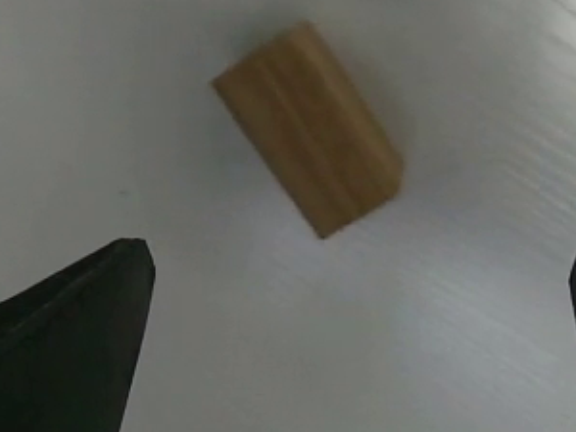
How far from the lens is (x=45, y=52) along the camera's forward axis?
26.0 cm

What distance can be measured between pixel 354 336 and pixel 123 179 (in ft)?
0.32

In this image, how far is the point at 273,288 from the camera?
0.27 m

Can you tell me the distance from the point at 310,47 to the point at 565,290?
0.394ft

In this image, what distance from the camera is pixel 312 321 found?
10.85 inches

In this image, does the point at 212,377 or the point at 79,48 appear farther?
the point at 212,377

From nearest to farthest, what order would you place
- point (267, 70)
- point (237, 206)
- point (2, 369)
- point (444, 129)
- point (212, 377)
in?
point (2, 369), point (267, 70), point (444, 129), point (237, 206), point (212, 377)

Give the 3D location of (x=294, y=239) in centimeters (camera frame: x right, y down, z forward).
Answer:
(0.3, 0.8, 26.5)

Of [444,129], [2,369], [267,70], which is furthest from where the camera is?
[444,129]

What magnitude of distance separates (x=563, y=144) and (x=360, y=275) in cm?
8.2

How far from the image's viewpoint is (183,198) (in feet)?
0.88

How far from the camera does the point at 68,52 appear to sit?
0.26 m

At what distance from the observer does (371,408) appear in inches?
11.15

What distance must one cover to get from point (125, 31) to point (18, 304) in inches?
6.15

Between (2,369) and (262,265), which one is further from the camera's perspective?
(262,265)

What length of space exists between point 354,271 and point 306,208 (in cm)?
4.4

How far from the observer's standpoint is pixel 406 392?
27.8 centimetres

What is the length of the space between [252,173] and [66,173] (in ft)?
0.22

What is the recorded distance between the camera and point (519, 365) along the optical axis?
0.870 feet

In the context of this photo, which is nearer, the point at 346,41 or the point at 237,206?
the point at 346,41

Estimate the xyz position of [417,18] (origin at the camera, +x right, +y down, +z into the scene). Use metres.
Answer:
(0.041, -0.062, 0.230)

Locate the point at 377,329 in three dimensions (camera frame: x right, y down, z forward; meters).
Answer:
(0.032, 0.040, 0.271)

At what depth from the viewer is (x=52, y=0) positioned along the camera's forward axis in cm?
25.3
